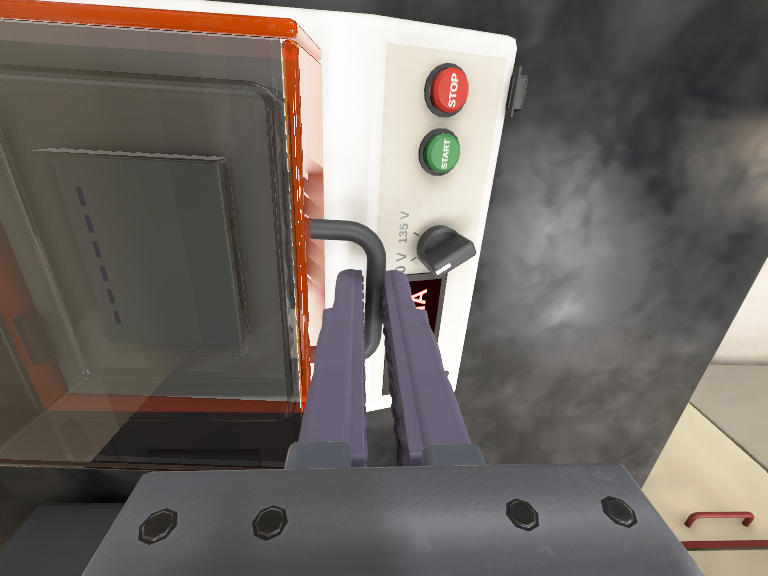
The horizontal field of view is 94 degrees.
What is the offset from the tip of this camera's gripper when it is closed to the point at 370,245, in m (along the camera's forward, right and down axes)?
(-0.028, 0.001, -0.016)

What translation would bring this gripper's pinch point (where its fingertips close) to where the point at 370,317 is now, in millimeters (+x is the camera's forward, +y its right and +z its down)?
(-14, 0, 14)

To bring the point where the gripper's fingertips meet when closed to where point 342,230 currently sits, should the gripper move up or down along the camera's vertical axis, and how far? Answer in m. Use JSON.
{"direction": "up", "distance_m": 0.021}

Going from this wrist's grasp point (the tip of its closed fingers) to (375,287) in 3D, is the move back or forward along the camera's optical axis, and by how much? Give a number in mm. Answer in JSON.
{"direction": "back", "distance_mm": 20}

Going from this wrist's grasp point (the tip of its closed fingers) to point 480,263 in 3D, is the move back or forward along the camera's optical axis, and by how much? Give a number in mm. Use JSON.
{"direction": "forward", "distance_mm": 94}

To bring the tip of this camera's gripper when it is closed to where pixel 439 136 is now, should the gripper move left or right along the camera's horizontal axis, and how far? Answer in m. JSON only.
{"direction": "right", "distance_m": 0.032}

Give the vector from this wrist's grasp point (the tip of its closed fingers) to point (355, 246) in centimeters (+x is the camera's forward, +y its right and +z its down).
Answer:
(2.1, -0.9, -2.1)

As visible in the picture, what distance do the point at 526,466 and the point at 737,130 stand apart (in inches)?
11.59

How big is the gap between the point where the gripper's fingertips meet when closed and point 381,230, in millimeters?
36

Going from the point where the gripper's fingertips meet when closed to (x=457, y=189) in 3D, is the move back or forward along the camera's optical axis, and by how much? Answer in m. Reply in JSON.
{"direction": "forward", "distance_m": 0.024}

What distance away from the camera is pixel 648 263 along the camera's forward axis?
26.8 centimetres

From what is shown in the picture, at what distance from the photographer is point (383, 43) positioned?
0.500ft

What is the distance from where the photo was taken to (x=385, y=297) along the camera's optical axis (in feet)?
0.471

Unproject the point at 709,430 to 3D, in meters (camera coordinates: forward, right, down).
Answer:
(1.080, 0.977, 0.428)

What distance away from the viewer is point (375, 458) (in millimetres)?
344

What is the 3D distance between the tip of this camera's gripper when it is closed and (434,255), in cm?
4.0

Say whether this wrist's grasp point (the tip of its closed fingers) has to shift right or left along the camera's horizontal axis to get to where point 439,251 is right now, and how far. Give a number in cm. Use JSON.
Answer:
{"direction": "right", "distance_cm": 3.5}

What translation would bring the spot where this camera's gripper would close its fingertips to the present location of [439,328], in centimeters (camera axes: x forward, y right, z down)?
(5.9, 4.1, 2.6)

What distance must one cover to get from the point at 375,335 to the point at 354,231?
4.8 cm
